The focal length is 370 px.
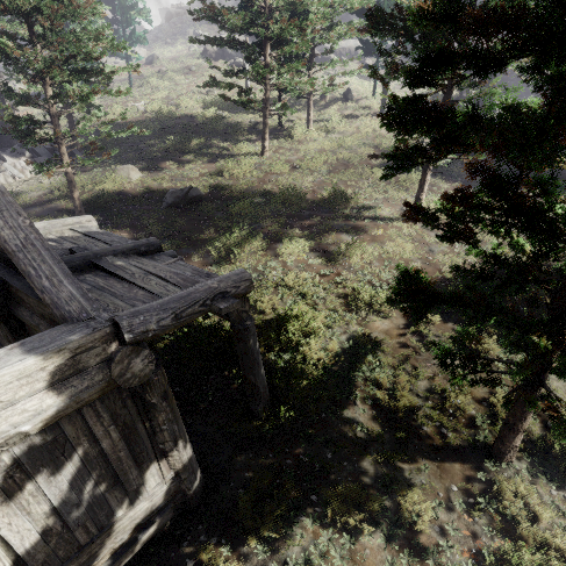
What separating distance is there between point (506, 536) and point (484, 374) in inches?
143

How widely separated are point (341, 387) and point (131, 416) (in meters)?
4.85

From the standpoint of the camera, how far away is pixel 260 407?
290 inches

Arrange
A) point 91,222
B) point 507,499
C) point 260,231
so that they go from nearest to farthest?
point 507,499 < point 91,222 < point 260,231

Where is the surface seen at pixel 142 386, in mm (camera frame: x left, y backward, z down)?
(1813, -4725, 1342)

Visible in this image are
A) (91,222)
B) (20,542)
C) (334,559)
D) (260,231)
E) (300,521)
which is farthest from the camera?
(260,231)

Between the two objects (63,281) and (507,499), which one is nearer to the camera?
(63,281)

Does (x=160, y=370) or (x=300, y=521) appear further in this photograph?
(x=300, y=521)

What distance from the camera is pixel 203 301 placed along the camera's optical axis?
5.26 m

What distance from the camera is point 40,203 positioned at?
54.0 feet

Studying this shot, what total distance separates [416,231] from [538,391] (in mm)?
9547

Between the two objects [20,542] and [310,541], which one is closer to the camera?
[20,542]

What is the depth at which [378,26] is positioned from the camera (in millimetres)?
12223

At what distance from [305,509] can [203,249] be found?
9.56 meters

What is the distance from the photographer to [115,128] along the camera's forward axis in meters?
26.1

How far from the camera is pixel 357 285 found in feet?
36.1

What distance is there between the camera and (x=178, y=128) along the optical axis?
84.9ft

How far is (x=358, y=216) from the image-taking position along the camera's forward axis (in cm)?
1563

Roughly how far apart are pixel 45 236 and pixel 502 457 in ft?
32.1

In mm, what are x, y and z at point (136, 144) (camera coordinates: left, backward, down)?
(9012, -23346, -8445)

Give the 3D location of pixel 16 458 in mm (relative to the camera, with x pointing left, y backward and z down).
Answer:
(2732, -3720, 1807)

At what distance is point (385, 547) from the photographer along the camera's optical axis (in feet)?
18.5

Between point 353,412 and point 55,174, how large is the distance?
19545 millimetres
